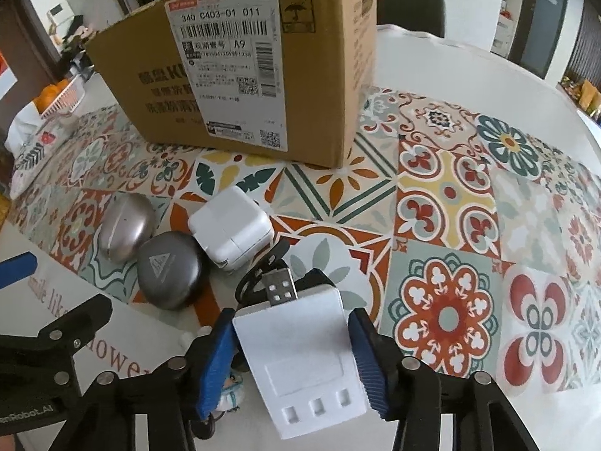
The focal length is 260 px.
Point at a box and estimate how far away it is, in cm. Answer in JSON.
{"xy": [154, 79], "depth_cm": 14.8}
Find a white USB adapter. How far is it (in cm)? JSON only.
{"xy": [295, 338], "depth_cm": 10.9}
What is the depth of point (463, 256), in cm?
15.6
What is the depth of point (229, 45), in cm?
10.9
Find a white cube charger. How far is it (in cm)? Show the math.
Position in the image: (230, 227)
Opposite edges: (205, 251), (258, 206)
Size in pixels = √((258 - 205)² + (251 - 206)²) = 70 px
Actual size ≈ 4.3 cm
Distance from the camera = focal length · actual size / size in pixels = 260 · 4.3 / 70 = 16.0 cm
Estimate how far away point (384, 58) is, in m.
0.28
